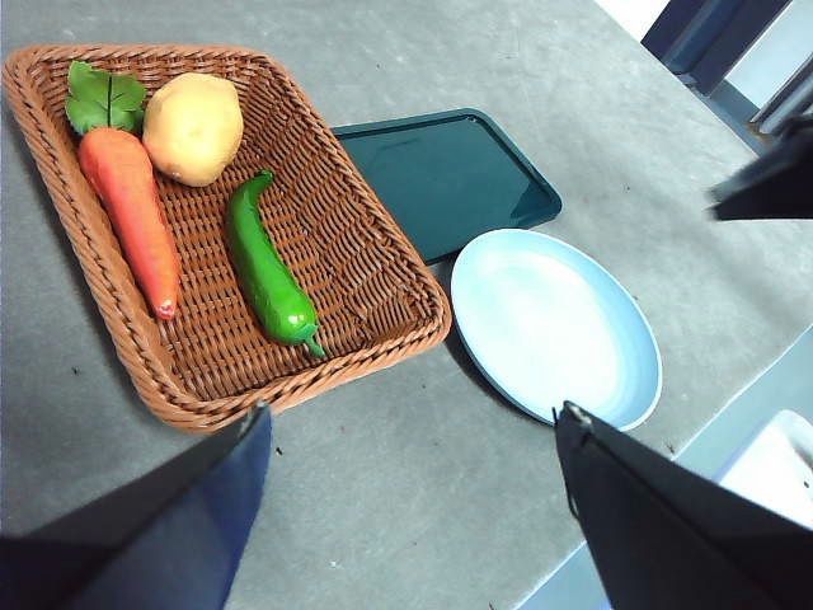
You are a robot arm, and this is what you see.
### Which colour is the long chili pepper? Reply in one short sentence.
The chili pepper is bright green.

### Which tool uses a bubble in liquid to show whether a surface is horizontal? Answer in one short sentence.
A spirit level uses a bubble to show whether a surface is horizontal.

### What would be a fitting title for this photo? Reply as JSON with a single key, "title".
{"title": "Vegetables in a Basket Beside an Empty Plate and Tray"}

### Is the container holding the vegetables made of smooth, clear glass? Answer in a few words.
No, it's a woven brown container.

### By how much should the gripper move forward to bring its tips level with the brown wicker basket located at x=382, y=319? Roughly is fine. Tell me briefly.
26 cm or so.

